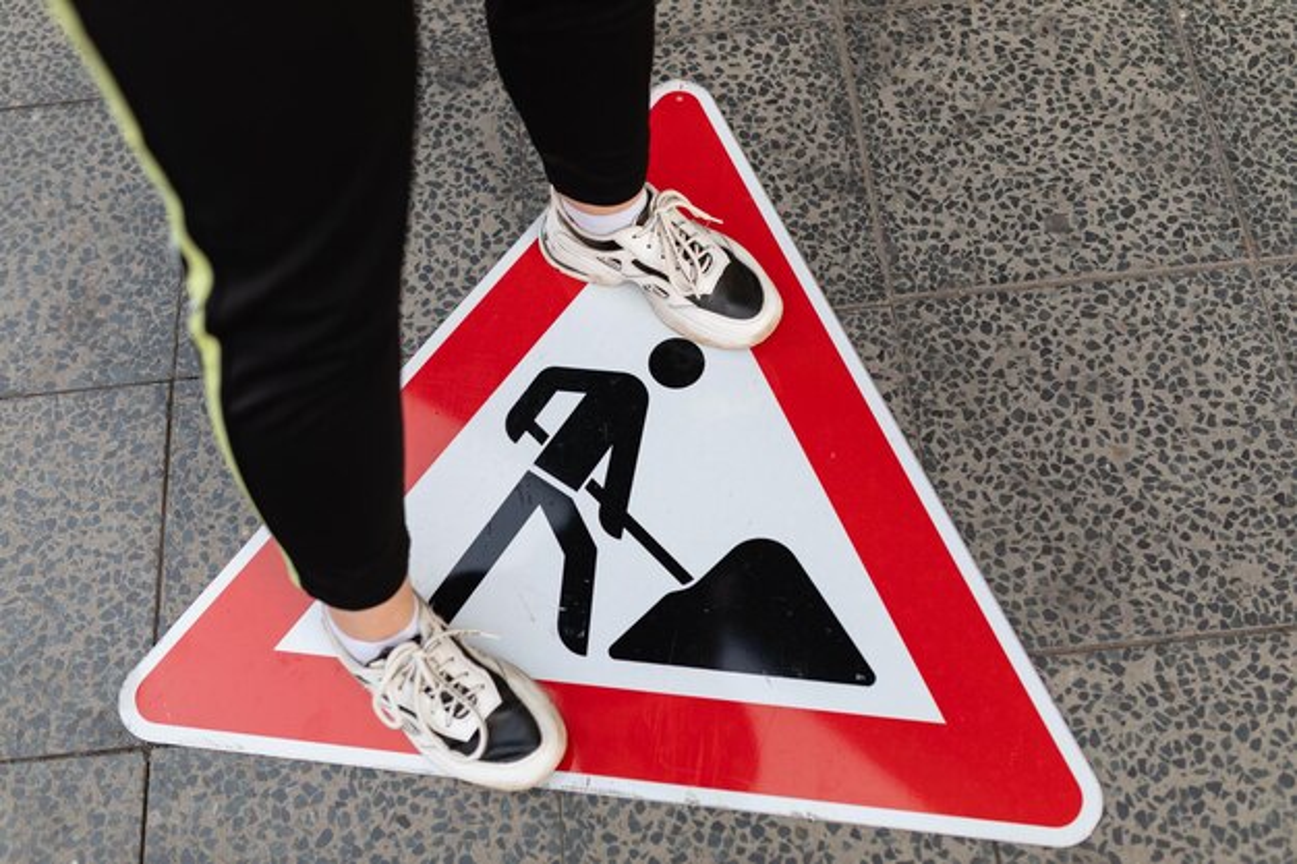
The sneaker seen at column 672, row 270 is approximately 0.1 metres in width.
The actual distance between the triangular road sign seen at column 701, row 581 and the sneaker seen at column 672, row 270 is close to 0.3 metres.
